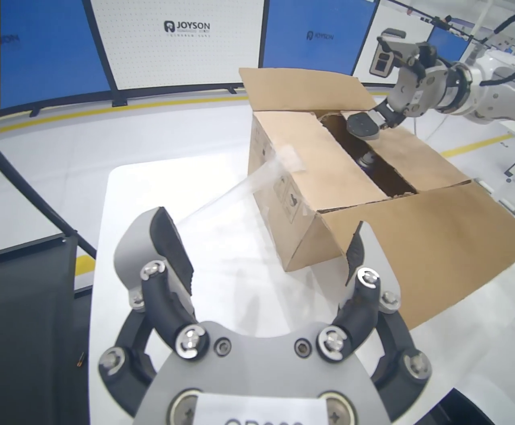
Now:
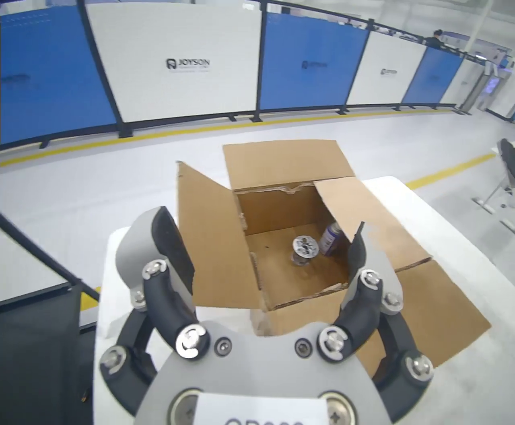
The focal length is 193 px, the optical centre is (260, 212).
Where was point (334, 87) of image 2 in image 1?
[339, 61]
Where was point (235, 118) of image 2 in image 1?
[235, 90]
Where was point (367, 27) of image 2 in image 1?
[375, 1]
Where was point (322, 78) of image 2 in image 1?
[328, 51]
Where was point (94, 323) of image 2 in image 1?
[89, 287]
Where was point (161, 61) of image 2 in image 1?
[158, 24]
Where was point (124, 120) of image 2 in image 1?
[118, 87]
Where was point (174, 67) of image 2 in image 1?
[173, 30]
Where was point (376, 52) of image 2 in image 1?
[383, 27]
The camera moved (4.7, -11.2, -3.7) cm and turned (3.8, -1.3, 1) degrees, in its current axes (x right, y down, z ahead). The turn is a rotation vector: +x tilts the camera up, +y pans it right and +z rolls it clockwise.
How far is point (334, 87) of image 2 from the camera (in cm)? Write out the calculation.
In image 1: (339, 61)
Lens distortion: too large to triangulate
Estimated depth ≈ 245.8 cm
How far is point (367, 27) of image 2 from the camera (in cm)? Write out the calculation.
In image 1: (375, 1)
Lens distortion: too large to triangulate
Estimated depth ≈ 205.1 cm
